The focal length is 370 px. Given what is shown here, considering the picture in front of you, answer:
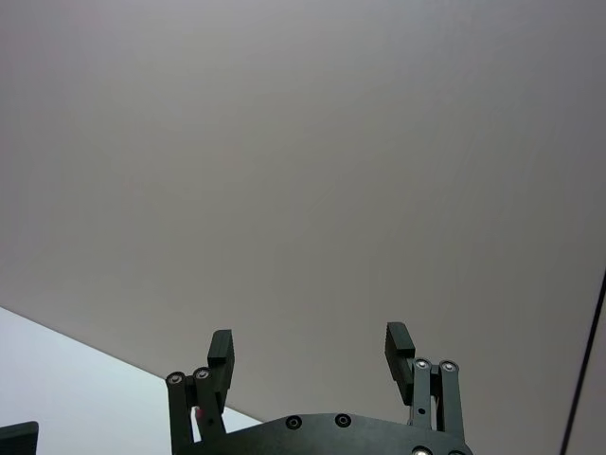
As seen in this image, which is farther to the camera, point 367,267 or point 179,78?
point 179,78

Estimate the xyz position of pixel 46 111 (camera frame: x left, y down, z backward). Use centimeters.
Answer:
(40.3, -18.5, -58.8)

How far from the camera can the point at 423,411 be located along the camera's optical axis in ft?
0.398

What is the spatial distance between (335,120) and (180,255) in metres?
0.270

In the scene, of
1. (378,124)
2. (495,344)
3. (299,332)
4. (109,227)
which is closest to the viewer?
(495,344)

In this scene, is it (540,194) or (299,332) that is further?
(299,332)

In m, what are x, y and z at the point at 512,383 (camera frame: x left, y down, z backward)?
(-0.201, 0.147, -0.348)

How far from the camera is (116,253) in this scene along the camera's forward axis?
21.56 inches

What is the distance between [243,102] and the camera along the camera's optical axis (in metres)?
0.455

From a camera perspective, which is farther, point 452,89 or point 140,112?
point 140,112

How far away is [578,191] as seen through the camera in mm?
323

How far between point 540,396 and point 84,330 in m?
0.608

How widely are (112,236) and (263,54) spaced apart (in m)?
0.339

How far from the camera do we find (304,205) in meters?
0.430

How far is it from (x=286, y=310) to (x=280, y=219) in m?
0.108

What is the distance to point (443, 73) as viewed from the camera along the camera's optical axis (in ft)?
1.200

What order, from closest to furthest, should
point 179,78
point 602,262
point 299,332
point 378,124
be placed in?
point 602,262
point 378,124
point 299,332
point 179,78

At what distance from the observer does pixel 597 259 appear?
0.318 meters

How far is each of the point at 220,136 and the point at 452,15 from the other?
0.288 meters

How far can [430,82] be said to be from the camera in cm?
37.1

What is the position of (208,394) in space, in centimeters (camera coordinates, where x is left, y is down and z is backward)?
(3.2, 5.9, -13.2)

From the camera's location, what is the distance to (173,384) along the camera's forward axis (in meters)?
0.135

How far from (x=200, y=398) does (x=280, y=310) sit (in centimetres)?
32.0
